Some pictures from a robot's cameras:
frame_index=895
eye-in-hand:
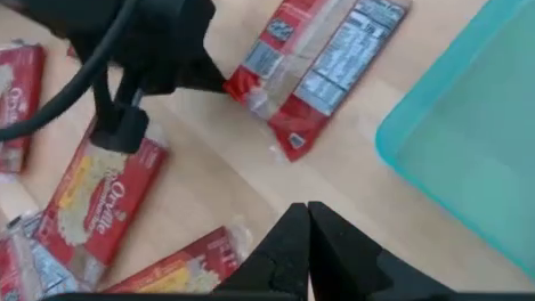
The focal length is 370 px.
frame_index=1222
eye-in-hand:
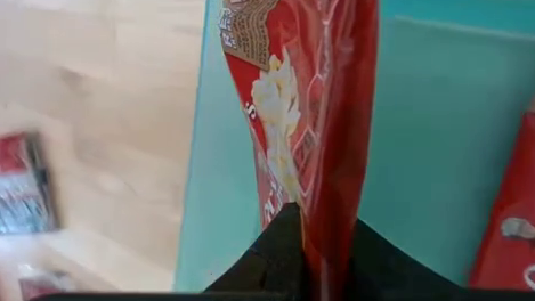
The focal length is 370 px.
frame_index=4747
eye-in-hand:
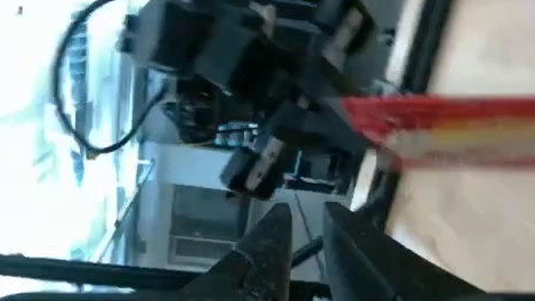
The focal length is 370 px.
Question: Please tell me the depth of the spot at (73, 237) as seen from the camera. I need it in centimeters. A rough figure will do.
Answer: 425 cm

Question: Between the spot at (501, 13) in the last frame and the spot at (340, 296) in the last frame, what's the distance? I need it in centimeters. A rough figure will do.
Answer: 54 cm

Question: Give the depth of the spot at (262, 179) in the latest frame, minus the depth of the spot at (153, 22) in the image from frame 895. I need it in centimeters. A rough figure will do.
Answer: 8 cm

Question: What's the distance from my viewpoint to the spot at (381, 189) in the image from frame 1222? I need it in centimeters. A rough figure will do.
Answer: 20 cm

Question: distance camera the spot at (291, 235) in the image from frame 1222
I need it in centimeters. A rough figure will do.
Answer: 8 cm

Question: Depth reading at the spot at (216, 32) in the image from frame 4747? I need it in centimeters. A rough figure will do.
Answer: 28 cm

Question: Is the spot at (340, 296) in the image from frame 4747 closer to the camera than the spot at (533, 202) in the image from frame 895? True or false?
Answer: True

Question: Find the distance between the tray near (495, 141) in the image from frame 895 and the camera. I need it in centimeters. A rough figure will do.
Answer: 27 cm

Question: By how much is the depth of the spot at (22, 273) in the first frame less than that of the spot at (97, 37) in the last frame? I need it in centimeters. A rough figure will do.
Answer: 346 cm

